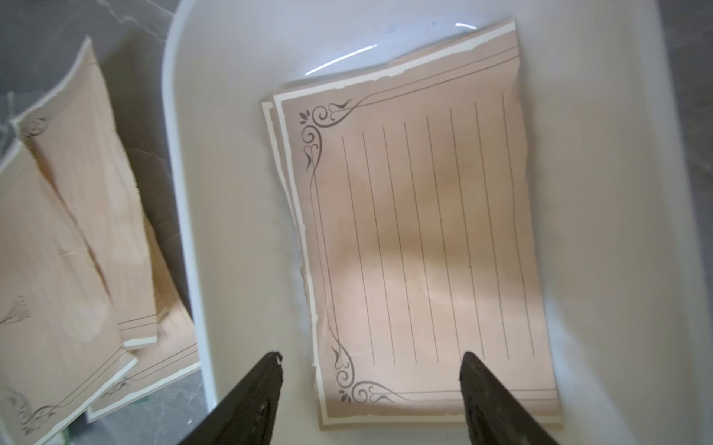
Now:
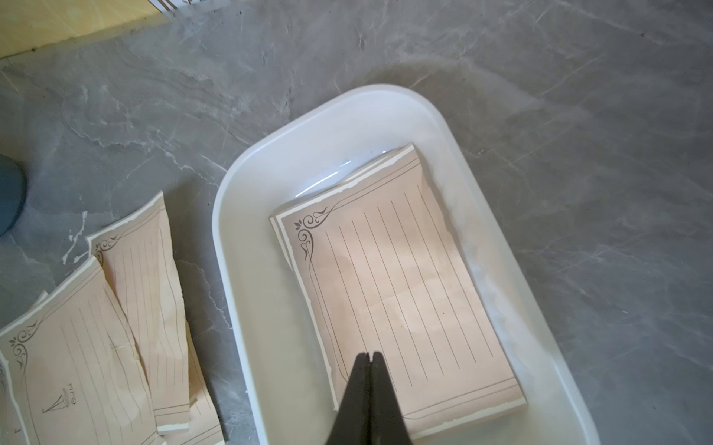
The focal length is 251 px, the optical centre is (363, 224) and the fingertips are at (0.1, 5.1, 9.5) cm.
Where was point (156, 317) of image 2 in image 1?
[107, 215]
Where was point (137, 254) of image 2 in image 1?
[75, 138]
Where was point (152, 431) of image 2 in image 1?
[117, 346]
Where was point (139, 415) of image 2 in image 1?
[102, 330]
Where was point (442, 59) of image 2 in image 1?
out of view
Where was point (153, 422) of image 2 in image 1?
[119, 337]
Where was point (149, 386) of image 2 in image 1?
[110, 297]
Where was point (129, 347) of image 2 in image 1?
[81, 253]
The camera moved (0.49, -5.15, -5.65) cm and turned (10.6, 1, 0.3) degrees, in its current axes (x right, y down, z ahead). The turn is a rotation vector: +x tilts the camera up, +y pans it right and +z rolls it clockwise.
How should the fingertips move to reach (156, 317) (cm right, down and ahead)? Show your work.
Same point in image 1: (107, 215)
Lens distortion: small
With the camera's turn undone = (107, 215) rotated by (-10.6, -1, -0.3) degrees = (95, 263)
Disparity in x = 95 - 156 = -61 px
Pixels from centre = 95 - 363 = -268 px
Depth = (focal length · move right - pixels from centre · move ahead) / disparity = (251 · 0.49 - (-268) · (-5.65)) / (-61) = (122.99 - 1514.2) / (-61) = -1391.21 / (-61) = 22.8 cm
Right of the camera ≈ -18.9 cm
Down from the camera ≈ 8.0 cm
From the fingertips = (right, down, depth) - fingertips = (-18.9, 8.0, 22.8) - (0.1, 5.1, 9.5) = (-19.0, 2.9, 13.3) cm
Between the fingers? no
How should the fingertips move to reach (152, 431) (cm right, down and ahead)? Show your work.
Same point in image 1: (117, 346)
Lens distortion: small
With the camera's turn undone = (117, 346) rotated by (-10.6, -1, -0.3) degrees = (78, 415)
Disparity in x = 78 - 152 = -74 px
Pixels from centre = 78 - 363 = -285 px
Depth = (focal length · move right - pixels from centre · move ahead) / disparity = (251 · 0.49 - (-285) · (-5.65)) / (-74) = (122.99 - 1610.25) / (-74) = -1487.26 / (-74) = 20.1 cm
Right of the camera ≈ -17.1 cm
Down from the camera ≈ 15.5 cm
From the fingertips = (right, down, depth) - fingertips = (-17.1, 15.5, 20.1) - (0.1, 5.1, 9.5) = (-17.2, 10.4, 10.6) cm
Between the fingers? no
